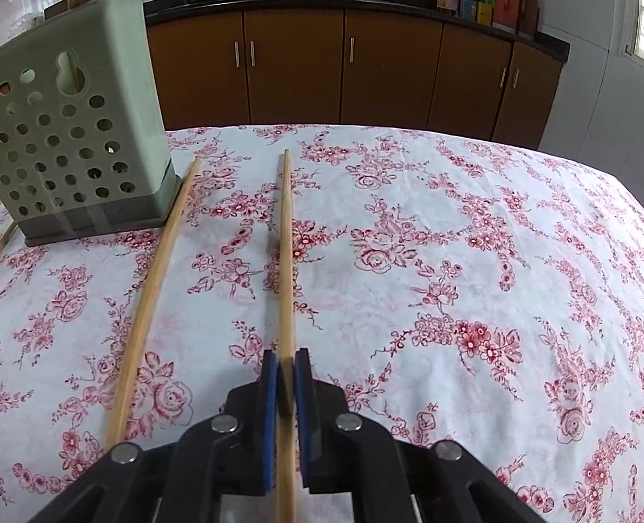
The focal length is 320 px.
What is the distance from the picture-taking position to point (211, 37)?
949 millimetres

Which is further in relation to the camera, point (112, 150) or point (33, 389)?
point (112, 150)

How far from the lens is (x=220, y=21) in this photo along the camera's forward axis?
0.909m

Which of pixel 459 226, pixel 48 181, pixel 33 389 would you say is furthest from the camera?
pixel 459 226

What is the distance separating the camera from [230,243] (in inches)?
6.94

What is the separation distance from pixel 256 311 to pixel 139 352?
5.8 cm

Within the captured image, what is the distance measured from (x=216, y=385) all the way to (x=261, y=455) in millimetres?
65

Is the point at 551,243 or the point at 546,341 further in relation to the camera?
the point at 551,243

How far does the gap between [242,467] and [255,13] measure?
1.304 metres

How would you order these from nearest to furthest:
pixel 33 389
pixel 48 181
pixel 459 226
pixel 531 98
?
pixel 33 389, pixel 48 181, pixel 459 226, pixel 531 98

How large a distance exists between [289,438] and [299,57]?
4.249ft

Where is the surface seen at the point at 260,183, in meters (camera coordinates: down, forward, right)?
(-0.055, 0.219, -0.042)

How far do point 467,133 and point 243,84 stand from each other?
105.4 centimetres

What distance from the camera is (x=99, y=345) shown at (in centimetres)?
12.3

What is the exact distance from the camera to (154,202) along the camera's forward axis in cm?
17.4

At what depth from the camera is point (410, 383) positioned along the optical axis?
0.125 metres

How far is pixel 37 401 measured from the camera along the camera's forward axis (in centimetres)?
9.6

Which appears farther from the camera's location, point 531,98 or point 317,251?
point 531,98

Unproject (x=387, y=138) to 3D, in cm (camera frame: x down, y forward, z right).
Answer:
(-11.6, 28.6, 6.4)

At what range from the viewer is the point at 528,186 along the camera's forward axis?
26.2 cm

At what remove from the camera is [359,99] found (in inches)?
48.82

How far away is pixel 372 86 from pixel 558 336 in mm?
1308

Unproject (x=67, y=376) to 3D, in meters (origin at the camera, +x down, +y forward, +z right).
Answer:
(0.053, 0.109, -0.118)
